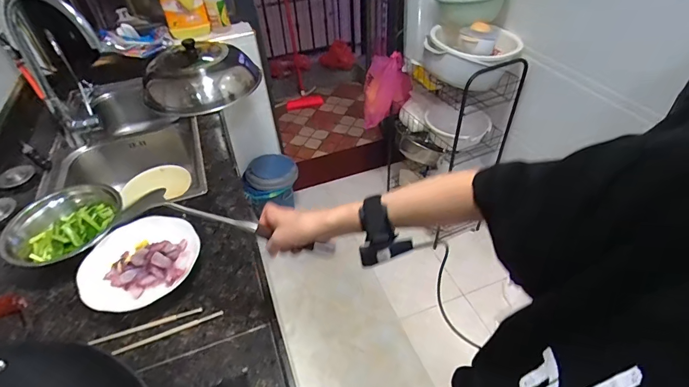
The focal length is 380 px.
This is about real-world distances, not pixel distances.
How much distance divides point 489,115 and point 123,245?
1.254 meters

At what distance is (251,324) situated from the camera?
631 millimetres

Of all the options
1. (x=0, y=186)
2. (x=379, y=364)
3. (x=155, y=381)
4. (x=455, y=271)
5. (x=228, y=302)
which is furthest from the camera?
(x=455, y=271)

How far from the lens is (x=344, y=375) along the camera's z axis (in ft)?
4.316

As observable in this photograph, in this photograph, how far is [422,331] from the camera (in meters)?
1.389

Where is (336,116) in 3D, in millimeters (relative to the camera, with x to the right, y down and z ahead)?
(-58, -556, 2711)

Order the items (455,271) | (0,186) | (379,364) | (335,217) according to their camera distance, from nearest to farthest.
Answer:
1. (335,217)
2. (0,186)
3. (379,364)
4. (455,271)

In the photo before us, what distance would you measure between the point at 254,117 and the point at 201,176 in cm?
81.2

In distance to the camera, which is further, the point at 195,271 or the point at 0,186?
the point at 0,186

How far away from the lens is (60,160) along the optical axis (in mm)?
1016

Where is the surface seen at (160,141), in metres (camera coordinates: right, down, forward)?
(-0.558, -0.157, 1.137)

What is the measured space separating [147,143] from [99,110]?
1.033ft

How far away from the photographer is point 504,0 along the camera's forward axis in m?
1.418

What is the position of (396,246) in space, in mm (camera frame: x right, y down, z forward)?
(68, 69, 489)

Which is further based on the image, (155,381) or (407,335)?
(407,335)

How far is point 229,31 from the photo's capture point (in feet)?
4.867

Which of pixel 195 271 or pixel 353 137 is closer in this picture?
pixel 195 271

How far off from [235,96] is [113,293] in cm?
76.7

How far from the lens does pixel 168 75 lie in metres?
1.170

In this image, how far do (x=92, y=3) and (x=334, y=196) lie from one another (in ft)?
5.624

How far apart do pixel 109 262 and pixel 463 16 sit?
1.396 meters

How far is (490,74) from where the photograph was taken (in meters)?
1.284

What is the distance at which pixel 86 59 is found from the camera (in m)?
1.305
